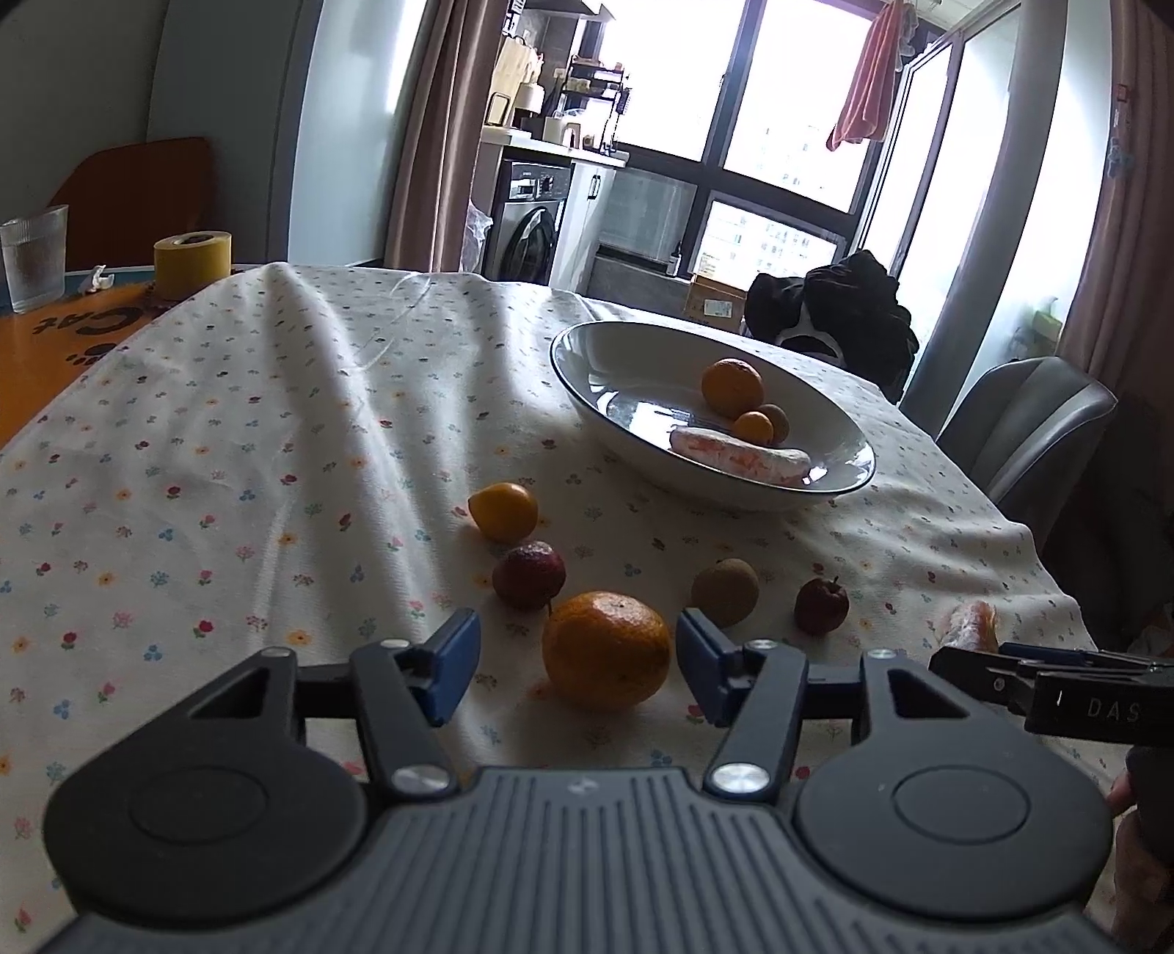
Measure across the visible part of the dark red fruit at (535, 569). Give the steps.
True size: about 2.6 cm
Endpoints: (504, 601), (555, 550)
Apparent size = sqrt((555 - 504)^2 + (601 - 550)^2) = 72 px
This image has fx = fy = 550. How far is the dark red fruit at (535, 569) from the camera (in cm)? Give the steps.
Distance = focal length * true size / apparent size = 550 * 2.6 / 72 = 19.9 cm
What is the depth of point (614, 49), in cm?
226.4
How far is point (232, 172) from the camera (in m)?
0.76
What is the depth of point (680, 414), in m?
0.36
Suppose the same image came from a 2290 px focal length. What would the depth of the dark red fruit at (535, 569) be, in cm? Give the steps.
Distance = focal length * true size / apparent size = 2290 * 2.6 / 72 = 82.7 cm
